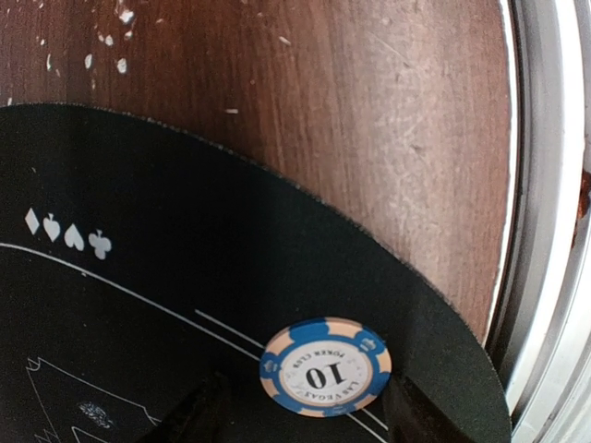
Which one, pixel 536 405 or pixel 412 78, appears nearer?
pixel 412 78

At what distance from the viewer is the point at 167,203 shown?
75 millimetres

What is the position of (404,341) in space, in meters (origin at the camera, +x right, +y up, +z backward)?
(0.029, -0.033, -0.085)

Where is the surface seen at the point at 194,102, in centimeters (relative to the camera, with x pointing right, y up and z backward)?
(-2.7, 3.2, -6.9)

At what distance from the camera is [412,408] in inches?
2.70

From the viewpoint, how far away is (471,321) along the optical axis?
8.5 centimetres

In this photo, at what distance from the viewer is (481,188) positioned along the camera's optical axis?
0.241 feet

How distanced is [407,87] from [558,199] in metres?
0.06

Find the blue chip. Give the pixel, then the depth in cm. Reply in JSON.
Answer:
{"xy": [325, 367], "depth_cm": 8.6}

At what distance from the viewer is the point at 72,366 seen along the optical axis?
0.10 meters

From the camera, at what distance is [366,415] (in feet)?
0.31

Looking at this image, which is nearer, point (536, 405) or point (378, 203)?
point (378, 203)

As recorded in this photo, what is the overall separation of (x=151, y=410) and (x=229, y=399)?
3.9cm

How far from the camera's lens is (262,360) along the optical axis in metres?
0.09

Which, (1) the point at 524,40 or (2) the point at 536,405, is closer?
(1) the point at 524,40

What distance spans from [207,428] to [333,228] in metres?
0.07

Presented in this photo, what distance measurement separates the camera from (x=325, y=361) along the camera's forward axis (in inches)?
3.37

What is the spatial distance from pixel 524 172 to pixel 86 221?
13.6cm
